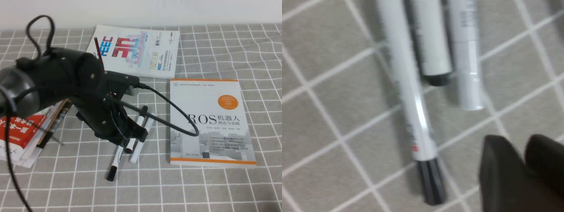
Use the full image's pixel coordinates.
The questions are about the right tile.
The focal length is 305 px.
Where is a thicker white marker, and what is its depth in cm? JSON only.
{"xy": [427, 25], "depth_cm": 17.0}
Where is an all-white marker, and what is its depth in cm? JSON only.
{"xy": [463, 40], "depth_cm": 17.6}
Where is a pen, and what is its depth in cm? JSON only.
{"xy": [405, 85], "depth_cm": 17.7}
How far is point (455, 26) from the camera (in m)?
0.17
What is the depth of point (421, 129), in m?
0.18
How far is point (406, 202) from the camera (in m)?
0.20
